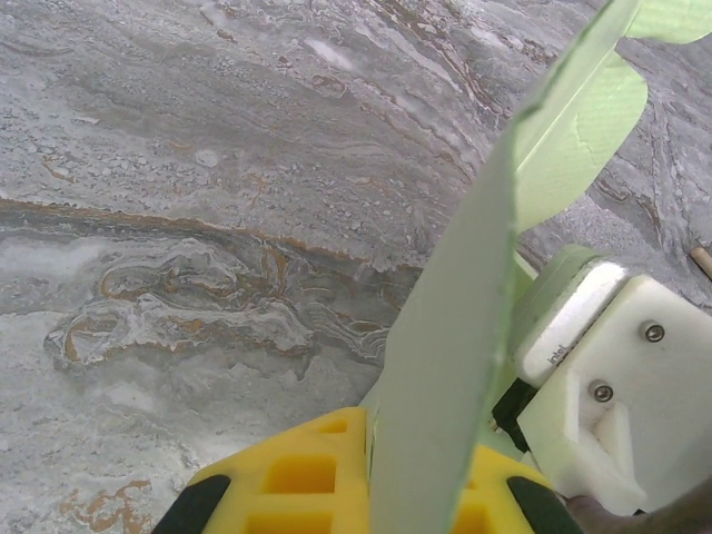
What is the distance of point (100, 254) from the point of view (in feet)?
0.594

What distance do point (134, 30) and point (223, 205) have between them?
0.348 ft

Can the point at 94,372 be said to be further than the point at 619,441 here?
Yes

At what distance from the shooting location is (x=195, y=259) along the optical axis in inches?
7.74

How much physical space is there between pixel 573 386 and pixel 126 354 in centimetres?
16.0

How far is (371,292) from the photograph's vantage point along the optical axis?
0.228 metres

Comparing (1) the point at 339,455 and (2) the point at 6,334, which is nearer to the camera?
(1) the point at 339,455

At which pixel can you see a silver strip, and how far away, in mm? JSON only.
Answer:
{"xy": [567, 335], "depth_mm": 116}

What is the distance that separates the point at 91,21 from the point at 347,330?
0.655 feet

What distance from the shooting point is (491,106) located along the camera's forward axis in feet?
1.065

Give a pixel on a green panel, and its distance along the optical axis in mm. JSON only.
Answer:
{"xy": [445, 368], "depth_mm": 59}

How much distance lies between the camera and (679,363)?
11.1 centimetres

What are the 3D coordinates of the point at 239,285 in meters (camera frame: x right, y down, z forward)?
(-0.056, 0.008, 0.201)

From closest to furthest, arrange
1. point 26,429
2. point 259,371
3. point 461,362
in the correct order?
point 461,362 < point 26,429 < point 259,371

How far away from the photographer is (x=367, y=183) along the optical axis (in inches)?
9.91

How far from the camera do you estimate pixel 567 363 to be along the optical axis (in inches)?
4.54

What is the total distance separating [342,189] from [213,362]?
11.4 centimetres

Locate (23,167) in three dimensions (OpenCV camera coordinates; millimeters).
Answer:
(-141, -42, 180)

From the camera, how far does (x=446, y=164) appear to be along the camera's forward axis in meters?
0.284
